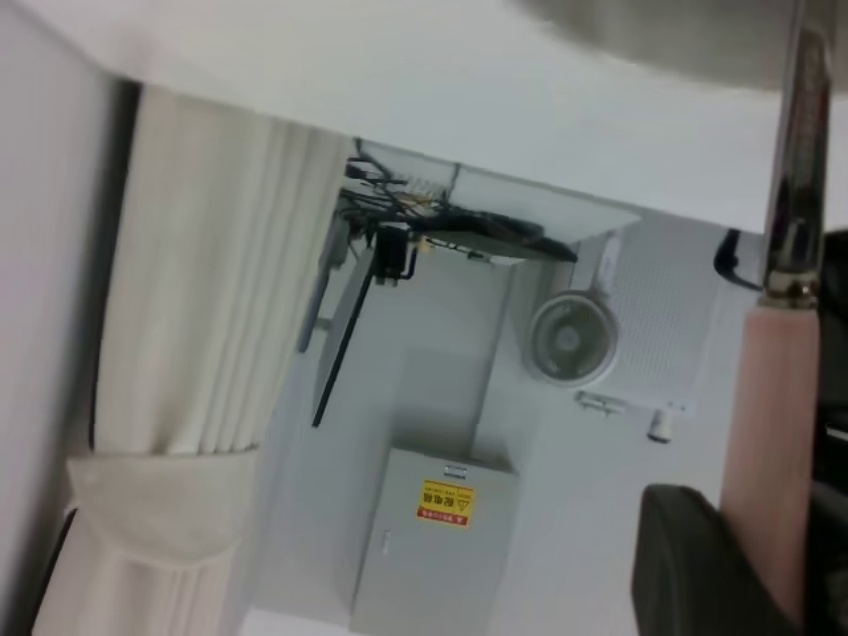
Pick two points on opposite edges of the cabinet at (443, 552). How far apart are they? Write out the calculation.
Real size ≈ 56.6 cm
Endpoints: (370, 535), (503, 567)
Apparent size = √((503 - 370)² + (567 - 535)²) = 137 px
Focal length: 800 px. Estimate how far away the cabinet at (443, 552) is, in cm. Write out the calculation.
Depth = focal length × real size / apparent size = 800 × 56.6 / 137 = 330.5 cm
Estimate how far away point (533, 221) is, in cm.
150.2
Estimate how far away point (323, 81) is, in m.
0.557
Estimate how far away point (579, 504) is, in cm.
330.9
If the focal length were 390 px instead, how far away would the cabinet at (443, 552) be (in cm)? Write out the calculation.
Depth = focal length × real size / apparent size = 390 × 56.6 / 137 = 161.1 cm
